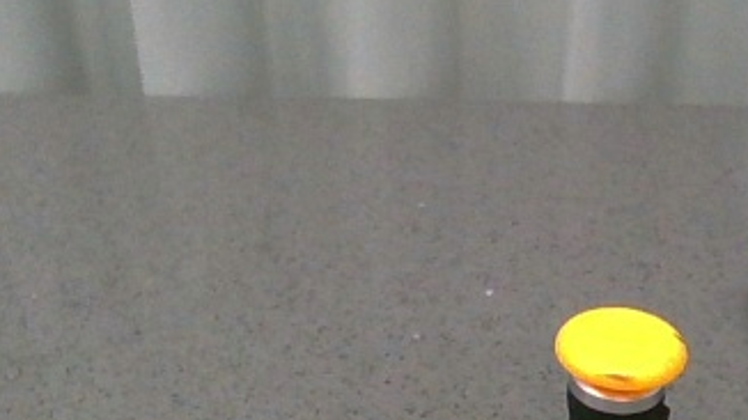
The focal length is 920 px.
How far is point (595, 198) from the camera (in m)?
0.538
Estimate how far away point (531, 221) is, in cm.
50.8
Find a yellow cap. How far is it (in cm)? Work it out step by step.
Location: (625, 352)
Endpoints: (556, 352), (687, 352)
Size in the image = 687 - 556 = 131 px
Actual size ~ 3.8 cm
Depth = focal length * actual size / size in the image = 920 * 3.8 / 131 = 26.7 cm
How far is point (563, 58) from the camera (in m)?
0.678
